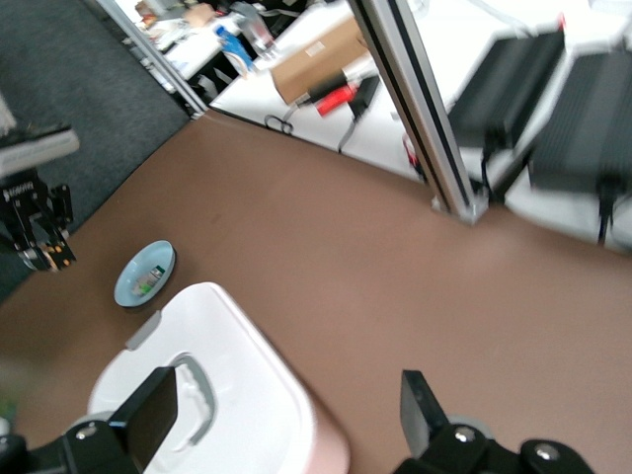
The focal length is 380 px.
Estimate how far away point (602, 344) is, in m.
0.395
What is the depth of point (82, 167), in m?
1.364
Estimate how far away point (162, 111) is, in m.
1.455
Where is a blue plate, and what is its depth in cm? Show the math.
Position in the image: (145, 274)
Edge pixels: (117, 303), (173, 248)
Size in the image = sqrt((173 - 117)^2 + (303 - 248)^2) = 78 px
Physical size ≈ 18.6 cm
Depth = focal length * physical size / size in the image = 380 * 18.6 / 78 = 90.6 cm
